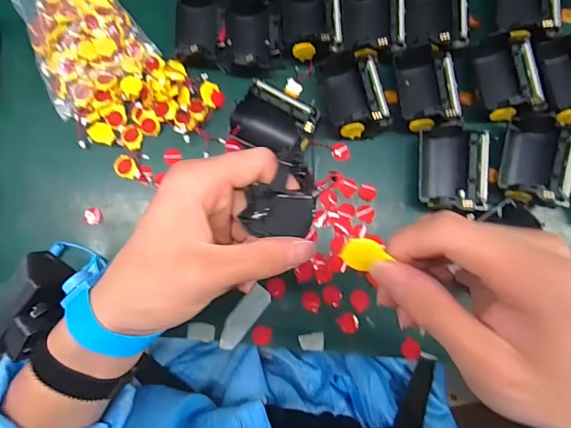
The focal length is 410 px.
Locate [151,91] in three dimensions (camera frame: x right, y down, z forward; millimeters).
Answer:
(-127, -116, 369)

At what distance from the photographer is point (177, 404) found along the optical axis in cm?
33.4

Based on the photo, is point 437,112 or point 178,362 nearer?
point 437,112

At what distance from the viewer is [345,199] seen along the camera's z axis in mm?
377

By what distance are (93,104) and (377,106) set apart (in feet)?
0.860

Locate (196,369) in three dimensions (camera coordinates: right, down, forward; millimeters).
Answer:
(-110, 188, 504)

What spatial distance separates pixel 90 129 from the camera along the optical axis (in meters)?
0.371

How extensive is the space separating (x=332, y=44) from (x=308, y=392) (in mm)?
352

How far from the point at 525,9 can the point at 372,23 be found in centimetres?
13.8

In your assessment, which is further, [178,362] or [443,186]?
[178,362]

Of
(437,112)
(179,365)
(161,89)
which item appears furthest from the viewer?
(179,365)

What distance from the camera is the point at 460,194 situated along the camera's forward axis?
0.364 metres

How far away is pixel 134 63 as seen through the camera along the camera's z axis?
372 millimetres

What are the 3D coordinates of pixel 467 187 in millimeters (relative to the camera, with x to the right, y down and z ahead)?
(155, -24, 360)

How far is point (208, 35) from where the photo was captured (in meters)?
0.372

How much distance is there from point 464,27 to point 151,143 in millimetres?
301

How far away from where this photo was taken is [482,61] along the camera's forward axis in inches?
14.82

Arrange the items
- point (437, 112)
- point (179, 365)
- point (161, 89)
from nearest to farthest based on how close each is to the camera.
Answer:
point (437, 112)
point (161, 89)
point (179, 365)

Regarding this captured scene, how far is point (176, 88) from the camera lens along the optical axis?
14.62 inches

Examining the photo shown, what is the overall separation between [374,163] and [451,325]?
0.686ft

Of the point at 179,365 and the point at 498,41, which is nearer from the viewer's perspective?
the point at 498,41

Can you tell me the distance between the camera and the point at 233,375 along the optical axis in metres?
0.463

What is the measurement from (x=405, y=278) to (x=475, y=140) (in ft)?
0.698
